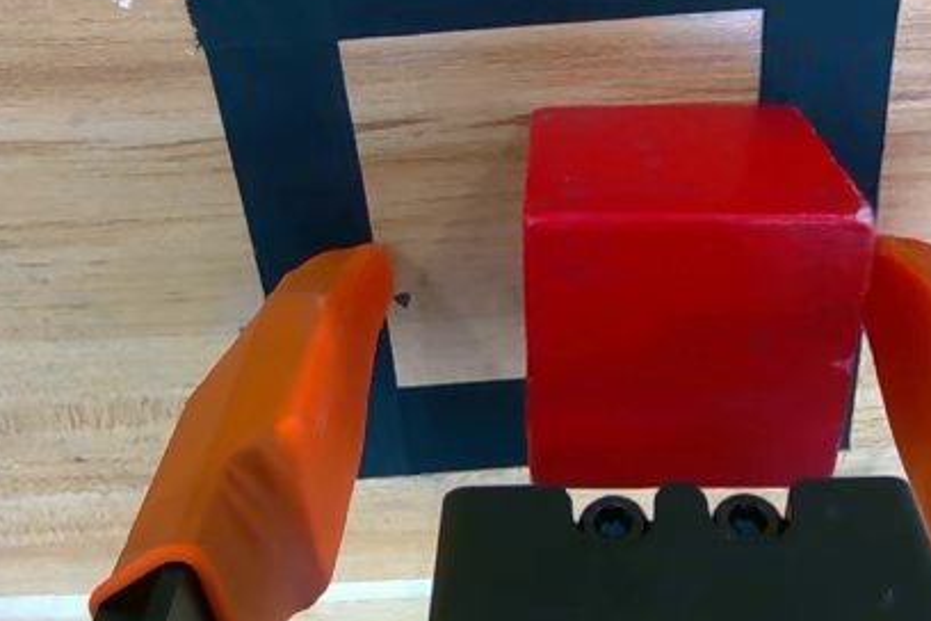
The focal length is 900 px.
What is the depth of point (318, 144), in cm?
13.9
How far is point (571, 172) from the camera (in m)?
0.109
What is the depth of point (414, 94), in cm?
13.6
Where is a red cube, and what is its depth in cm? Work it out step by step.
Location: (699, 236)
Opposite edges: (525, 295), (861, 295)
Span in the image = 861 - 525 = 336 px
Physical span ≈ 3.8 cm
Distance from the camera = focal length * physical span / span in the image = 900 * 3.8 / 336 = 10.2 cm
